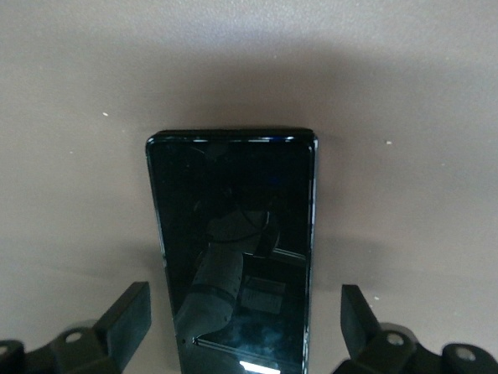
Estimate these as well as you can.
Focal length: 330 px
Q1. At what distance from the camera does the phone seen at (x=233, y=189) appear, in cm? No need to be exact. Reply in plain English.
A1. Depth: 14 cm.

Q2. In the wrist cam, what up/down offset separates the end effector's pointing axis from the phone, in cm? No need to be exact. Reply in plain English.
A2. Moving 6 cm up aligns it.

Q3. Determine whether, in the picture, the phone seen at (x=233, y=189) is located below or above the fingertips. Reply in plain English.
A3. The phone seen at (x=233, y=189) appears above the fingertips in the picture.

